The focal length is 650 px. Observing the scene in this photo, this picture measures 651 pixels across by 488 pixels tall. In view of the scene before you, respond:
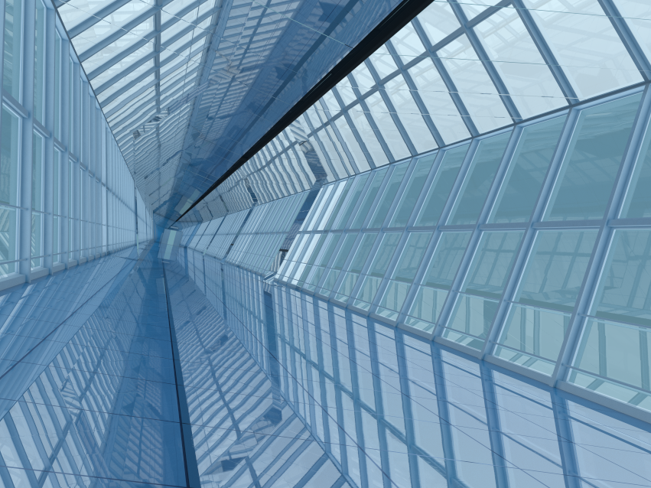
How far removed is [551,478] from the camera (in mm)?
4292

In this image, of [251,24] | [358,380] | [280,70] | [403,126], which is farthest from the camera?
[403,126]

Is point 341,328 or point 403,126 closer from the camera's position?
point 341,328

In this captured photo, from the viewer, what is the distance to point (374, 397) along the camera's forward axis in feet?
19.1

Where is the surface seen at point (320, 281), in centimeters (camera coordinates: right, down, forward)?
(-15, 115, 2281)

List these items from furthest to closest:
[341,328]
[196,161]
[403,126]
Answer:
[196,161], [403,126], [341,328]

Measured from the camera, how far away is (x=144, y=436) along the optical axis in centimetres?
352

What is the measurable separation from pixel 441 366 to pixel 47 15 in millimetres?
8856

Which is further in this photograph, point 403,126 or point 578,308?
point 403,126

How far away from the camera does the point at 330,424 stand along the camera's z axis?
180 inches

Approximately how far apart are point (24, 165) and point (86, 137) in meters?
8.15

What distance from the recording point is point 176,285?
1460 cm

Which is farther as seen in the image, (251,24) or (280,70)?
(280,70)

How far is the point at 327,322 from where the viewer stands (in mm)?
12602

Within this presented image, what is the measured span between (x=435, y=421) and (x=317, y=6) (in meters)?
4.29

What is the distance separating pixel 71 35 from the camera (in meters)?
12.8

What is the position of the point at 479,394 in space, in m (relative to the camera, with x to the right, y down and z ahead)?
(1.55, 1.43, 7.18)

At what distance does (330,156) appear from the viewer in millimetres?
19116

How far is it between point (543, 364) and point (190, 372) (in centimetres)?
3594

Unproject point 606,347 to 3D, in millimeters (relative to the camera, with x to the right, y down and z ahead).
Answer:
(16539, 5806, 41141)

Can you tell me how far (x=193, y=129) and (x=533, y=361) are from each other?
2652cm

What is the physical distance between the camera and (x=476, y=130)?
14301 mm

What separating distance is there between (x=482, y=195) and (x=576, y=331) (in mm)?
28555
